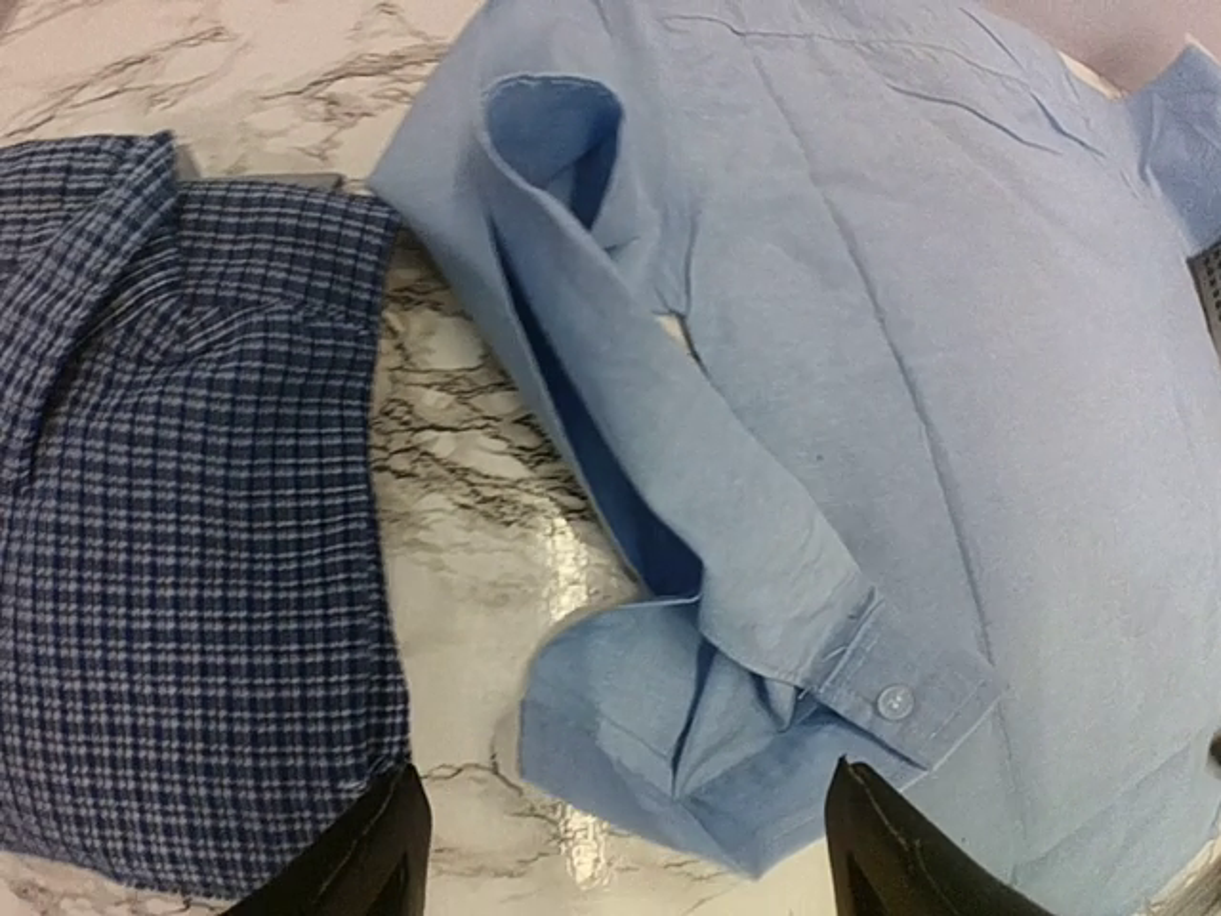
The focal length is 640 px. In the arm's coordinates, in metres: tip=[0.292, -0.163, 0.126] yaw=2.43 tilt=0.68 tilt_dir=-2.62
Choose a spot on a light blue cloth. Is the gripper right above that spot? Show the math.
Light blue cloth: at (912, 514)
Where the gripper would land: (543, 707)
Gap right in the picture ≈ 0.158 m
Gap up in the picture ≈ 0.066 m
Picture right, in the arm's axes = (cos(yaw), sin(yaw)) = (cos(2.43), sin(2.43)) = (-0.757, 0.653)
Picture up, in the arm's axes = (-sin(yaw), cos(yaw)) = (-0.653, -0.757)
Move = gap right * picture right + gap up * picture up = 0.158 * (-0.757, 0.653) + 0.066 * (-0.653, -0.757) = (-0.163, 0.053) m
New position = tip + move = (0.292, -0.163) + (-0.163, 0.053) = (0.129, -0.110) m
Distance to move = sqrt((-0.163)^2 + 0.053^2) = 0.171 m
Lined up (within 0.02 m)? 0.171 >= 0.02, so no
